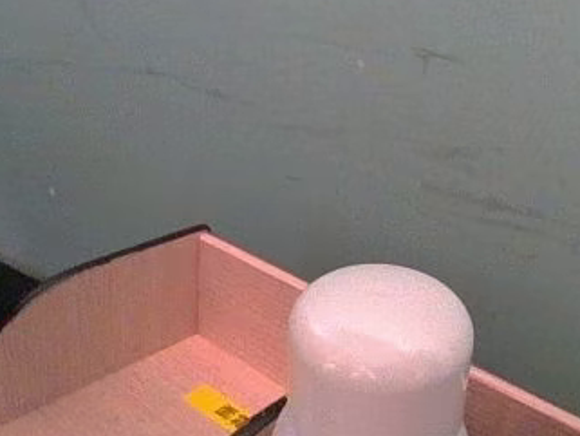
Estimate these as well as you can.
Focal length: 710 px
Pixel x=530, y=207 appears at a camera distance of 30 cm.
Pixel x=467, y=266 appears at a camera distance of 33 cm.
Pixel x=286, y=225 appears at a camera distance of 39 cm.
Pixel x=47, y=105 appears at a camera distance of 49 cm.
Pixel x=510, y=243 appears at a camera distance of 31 cm.
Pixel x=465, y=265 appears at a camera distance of 33 cm.
